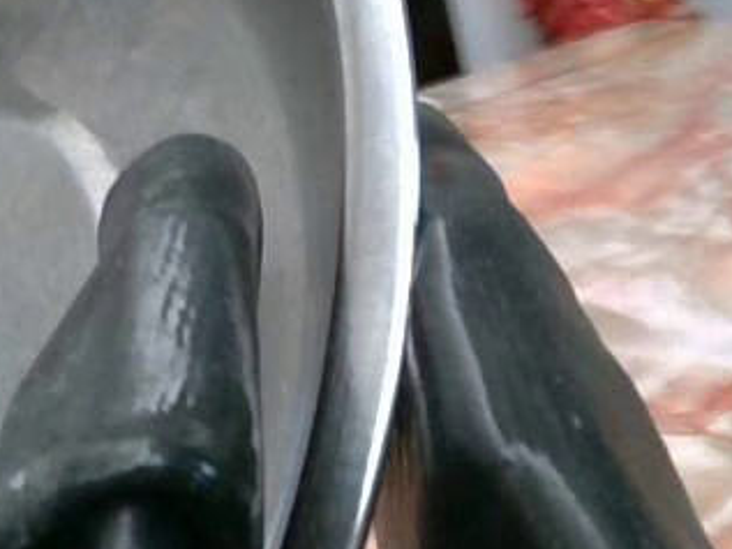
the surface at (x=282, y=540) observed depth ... 66mm
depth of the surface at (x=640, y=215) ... 566mm
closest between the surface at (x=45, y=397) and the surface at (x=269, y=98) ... the surface at (x=45, y=397)
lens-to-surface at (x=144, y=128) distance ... 125mm
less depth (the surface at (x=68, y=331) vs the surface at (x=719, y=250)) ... the surface at (x=68, y=331)
